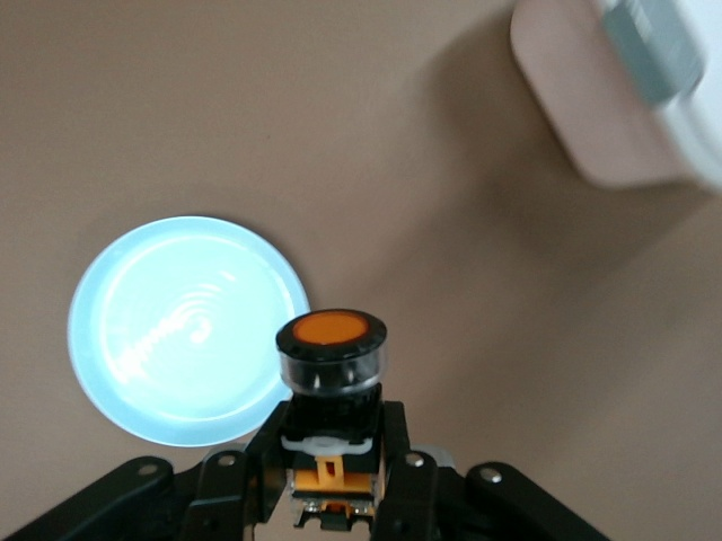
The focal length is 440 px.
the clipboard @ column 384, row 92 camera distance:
not in this picture
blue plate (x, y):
column 168, row 338
